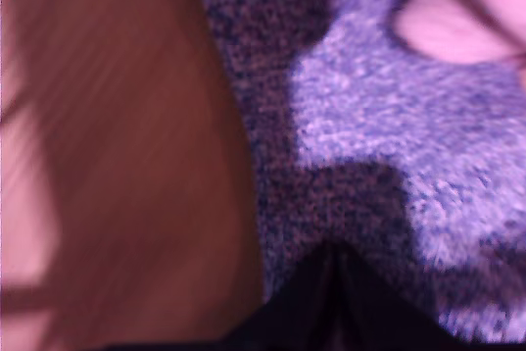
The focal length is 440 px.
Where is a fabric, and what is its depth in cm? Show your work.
Location: (399, 154)
Opposite edges: (251, 152), (525, 93)
Size in the image = √((525 - 251)² + (152 - 93)²) = 280 px
Physical size ≈ 8.2 cm
Depth = focal length × physical size / size in the image = 440 × 8.2 / 280 = 12.9 cm
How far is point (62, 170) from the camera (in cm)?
12.1
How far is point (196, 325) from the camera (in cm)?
12.5
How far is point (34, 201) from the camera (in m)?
0.120
